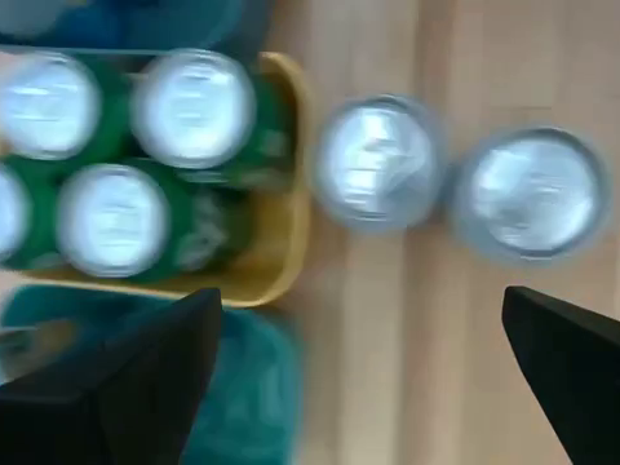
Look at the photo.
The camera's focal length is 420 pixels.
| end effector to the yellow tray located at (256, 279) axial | 16.5 centimeters |
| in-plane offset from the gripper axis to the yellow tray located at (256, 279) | left by 6.0 centimeters, down by 7.1 centimeters |
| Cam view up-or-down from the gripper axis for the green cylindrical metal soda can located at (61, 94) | up |
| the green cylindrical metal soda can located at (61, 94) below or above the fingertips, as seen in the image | above |
